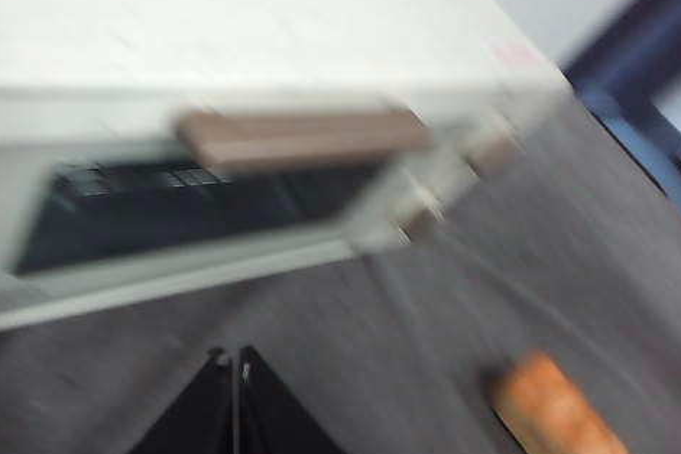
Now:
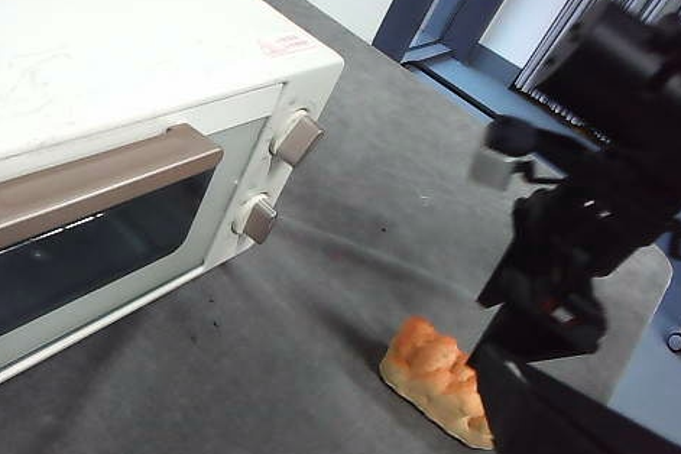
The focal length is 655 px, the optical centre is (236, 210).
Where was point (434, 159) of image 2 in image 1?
[598, 212]
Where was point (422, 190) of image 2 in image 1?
[578, 239]
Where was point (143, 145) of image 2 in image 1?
[365, 117]
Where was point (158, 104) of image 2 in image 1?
[389, 82]
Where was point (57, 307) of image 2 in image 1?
[220, 242]
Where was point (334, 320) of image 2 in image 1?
[458, 339]
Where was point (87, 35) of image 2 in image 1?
out of view
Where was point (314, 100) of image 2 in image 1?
[522, 118]
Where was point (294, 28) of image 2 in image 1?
[525, 40]
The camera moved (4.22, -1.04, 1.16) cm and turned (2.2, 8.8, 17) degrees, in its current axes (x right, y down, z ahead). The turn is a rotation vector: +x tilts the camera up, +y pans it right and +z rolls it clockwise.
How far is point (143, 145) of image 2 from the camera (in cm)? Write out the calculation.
Same point in image 1: (365, 117)
Lens distortion: small
Without the rotation = (365, 117) rotated by (-2.2, -8.8, -17) degrees = (236, 125)
Parallax in x = 236 − 143 = 93 px
Pixels from centre = 236 − 236 = 0 px
Depth = (focal length × move right − pixels from centre × move ahead) / parallax = (655 × 4.22 − 0 × 1.16) / 93 = (2764.1 − 0) / 93 = 2764.1 / 93 = 29.7 cm
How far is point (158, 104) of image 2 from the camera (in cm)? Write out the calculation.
Same point in image 1: (389, 82)
Lens distortion: small
Without the rotation = (389, 82) rotated by (-2.2, -8.8, -17) degrees = (248, 86)
Parallax in x = 248 − 158 = 90 px
Pixels from centre = 248 − 236 = 12 px
Depth = (focal length × move right − pixels from centre × move ahead) / parallax = (655 × 4.22 − 12 × 1.16) / 90 = (2764.1 − 13.92) / 90 = 2750.18 / 90 = 30.6 cm
